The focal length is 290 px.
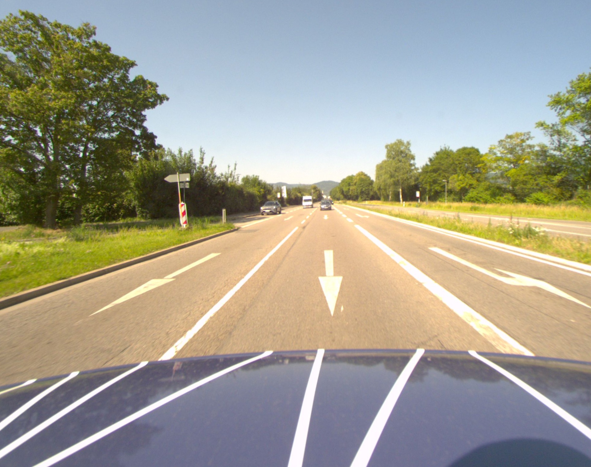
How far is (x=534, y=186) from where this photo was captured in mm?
39217

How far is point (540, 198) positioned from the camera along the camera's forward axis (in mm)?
36685

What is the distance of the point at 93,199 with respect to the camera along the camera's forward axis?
20207 millimetres

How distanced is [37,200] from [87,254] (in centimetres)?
1342

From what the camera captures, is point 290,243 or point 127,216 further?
point 127,216

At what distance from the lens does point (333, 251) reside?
9535 millimetres

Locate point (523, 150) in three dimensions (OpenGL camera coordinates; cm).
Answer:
(3878, 1400, -4523)

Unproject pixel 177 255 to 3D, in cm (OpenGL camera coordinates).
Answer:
(-377, -67, -1015)

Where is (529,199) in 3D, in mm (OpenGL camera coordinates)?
(33648, 4766, -38892)

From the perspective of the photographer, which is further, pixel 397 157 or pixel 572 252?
pixel 397 157

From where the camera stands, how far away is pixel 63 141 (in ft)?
51.0

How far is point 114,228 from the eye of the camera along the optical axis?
20.7m

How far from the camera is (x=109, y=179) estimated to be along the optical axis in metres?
19.5

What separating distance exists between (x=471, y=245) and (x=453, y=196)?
58945 millimetres

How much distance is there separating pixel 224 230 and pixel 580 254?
46.6 feet

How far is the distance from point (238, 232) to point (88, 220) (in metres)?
14.9

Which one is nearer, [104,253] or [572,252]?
[572,252]

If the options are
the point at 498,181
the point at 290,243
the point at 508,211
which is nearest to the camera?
the point at 290,243

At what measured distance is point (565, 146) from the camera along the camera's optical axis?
34508 millimetres

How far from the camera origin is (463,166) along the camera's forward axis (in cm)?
5560

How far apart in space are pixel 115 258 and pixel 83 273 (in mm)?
1675

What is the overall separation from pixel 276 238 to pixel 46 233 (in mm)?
13803

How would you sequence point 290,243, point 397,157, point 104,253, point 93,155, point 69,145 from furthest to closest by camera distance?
point 397,157
point 93,155
point 69,145
point 290,243
point 104,253
